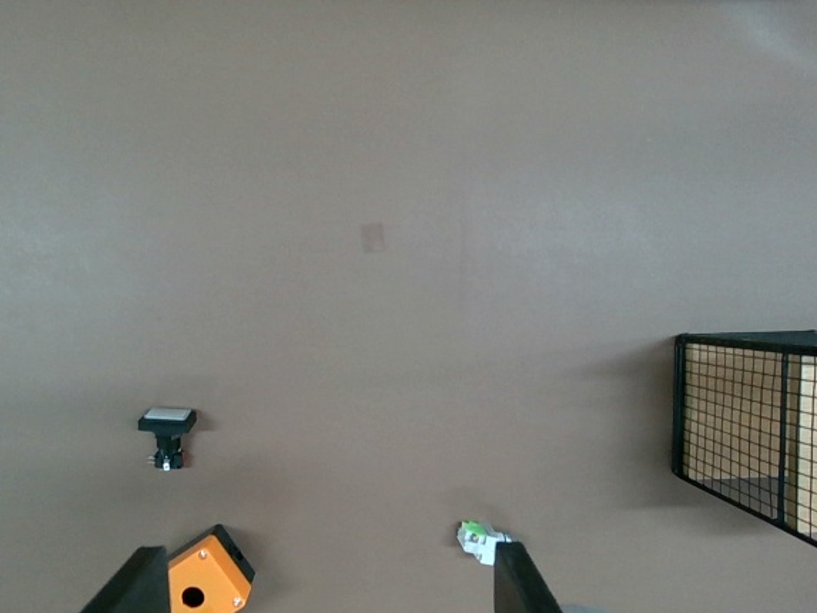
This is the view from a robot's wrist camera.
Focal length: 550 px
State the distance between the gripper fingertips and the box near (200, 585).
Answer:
approx. 43.2 cm
